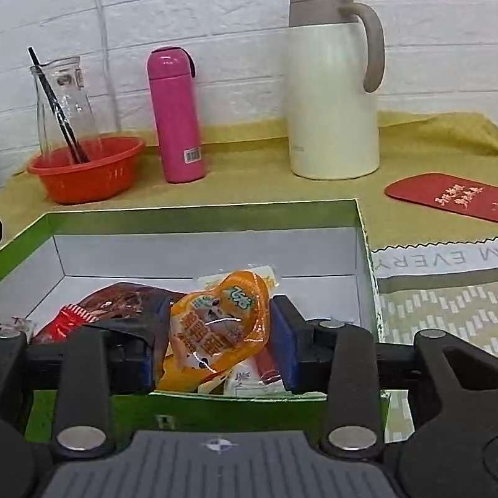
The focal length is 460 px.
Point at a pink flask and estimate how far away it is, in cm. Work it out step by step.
Location: (168, 66)
Edges: (167, 47), (186, 181)
Size in the image = sqrt((186 - 167)**2 + (181 - 47)**2) = 135 px
Actual size ~ 20.1 cm
Depth = focal length * actual size / size in the image = 460 * 20.1 / 135 = 68.5 cm
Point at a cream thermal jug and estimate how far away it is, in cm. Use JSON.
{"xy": [334, 69], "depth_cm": 57.6}
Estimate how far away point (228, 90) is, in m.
0.730
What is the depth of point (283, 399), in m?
0.167
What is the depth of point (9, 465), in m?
0.047
